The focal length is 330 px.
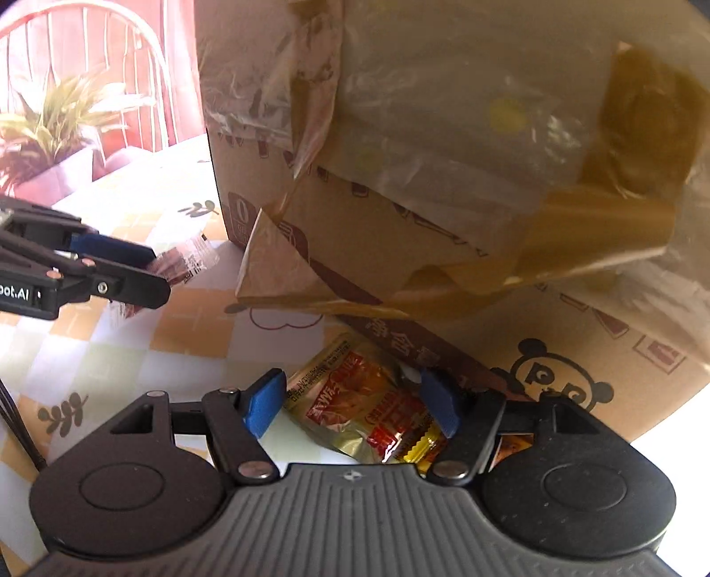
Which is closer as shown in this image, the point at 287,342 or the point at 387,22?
the point at 387,22

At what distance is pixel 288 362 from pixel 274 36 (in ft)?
0.530

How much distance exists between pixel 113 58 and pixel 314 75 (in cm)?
45.3

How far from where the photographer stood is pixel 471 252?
3.88 inches

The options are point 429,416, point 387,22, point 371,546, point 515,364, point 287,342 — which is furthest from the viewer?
point 287,342

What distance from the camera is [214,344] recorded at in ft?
0.600

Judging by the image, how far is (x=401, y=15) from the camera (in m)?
0.070

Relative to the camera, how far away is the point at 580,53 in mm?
48

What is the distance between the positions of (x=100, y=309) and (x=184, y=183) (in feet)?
0.623

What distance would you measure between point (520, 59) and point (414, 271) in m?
0.077

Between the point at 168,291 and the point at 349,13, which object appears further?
the point at 168,291

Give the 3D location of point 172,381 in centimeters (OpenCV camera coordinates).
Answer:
(-10.1, 5.0, 16.3)

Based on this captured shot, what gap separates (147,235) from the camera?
258 mm

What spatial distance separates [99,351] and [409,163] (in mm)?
214

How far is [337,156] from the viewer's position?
11.8 centimetres

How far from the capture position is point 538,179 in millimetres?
75

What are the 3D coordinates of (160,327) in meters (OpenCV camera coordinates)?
(-0.124, 0.022, 0.189)

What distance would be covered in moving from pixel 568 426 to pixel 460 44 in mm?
106

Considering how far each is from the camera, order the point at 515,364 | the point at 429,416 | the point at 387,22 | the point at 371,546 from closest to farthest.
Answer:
the point at 371,546 < the point at 387,22 < the point at 515,364 < the point at 429,416

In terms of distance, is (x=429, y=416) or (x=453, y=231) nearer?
(x=453, y=231)

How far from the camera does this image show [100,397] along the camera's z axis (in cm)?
14.8

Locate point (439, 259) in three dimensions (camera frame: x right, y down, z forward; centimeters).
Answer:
(2.9, -1.1, 10.7)

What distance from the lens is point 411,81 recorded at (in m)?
0.084
